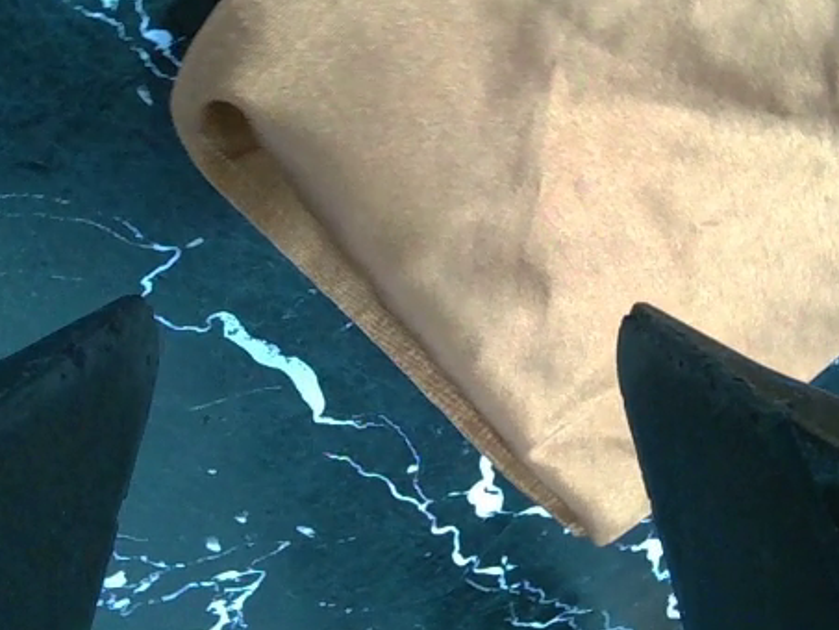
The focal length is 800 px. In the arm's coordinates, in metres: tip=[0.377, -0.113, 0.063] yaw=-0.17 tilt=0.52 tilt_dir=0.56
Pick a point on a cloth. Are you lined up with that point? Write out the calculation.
Cloth: at (658, 50)
Where the gripper would land: (337, 240)
Error right in the picture ≈ 0.093 m
Error up in the picture ≈ 0.024 m
Picture right, in the arm's axes = (cos(yaw), sin(yaw)) = (cos(-0.17), sin(-0.17)) = (0.986, -0.169)
Picture up, in the arm's axes = (-sin(yaw), cos(yaw)) = (0.169, 0.986)
Move = error right * picture right + error up * picture up = 0.093 * (0.986, -0.169) + 0.024 * (0.169, 0.986) = (0.096, 0.008) m
Goal = tip + move = (0.377, -0.113) + (0.096, 0.008) = (0.473, -0.105) m
Distance to move = sqrt(0.096^2 + 0.008^2) = 0.096 m
Lined up (within 0.02 m)? 0.096 >= 0.02, so no
